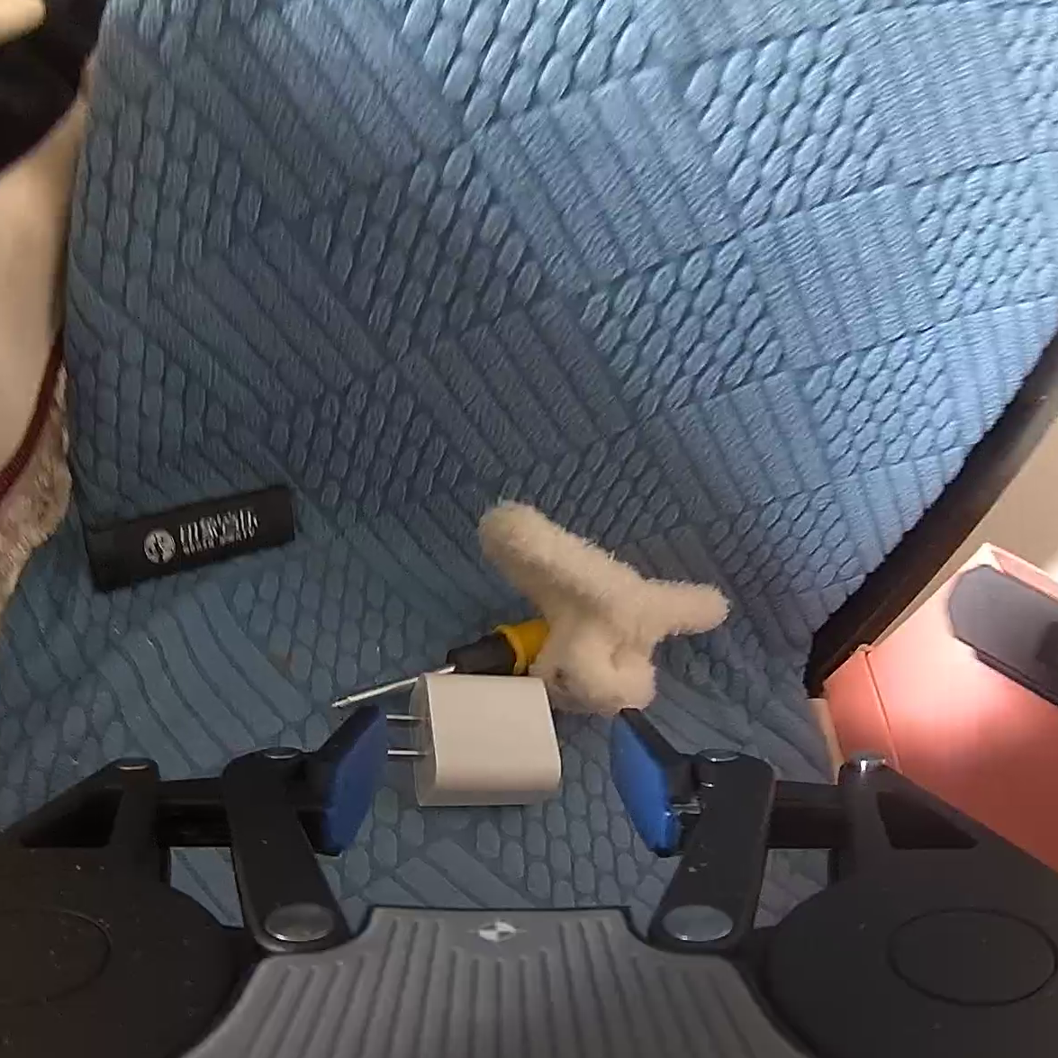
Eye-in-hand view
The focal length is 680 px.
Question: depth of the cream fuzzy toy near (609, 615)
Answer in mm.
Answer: 224 millimeters

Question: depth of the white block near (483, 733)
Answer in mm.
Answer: 206 millimeters

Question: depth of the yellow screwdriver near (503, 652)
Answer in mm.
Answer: 243 millimeters

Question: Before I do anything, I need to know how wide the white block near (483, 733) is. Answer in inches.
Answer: 1.8 inches

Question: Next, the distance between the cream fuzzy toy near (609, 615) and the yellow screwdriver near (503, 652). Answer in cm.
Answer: 4.2 centimeters

